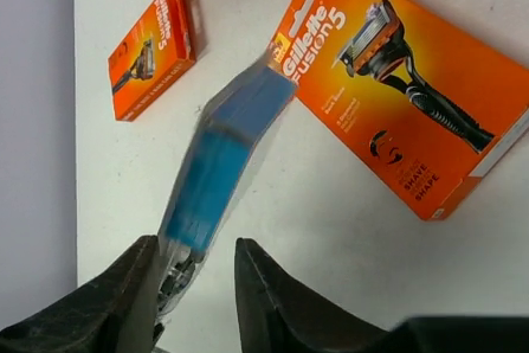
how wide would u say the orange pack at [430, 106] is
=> roughly 97 mm
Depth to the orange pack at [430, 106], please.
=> It's about 278 mm away.
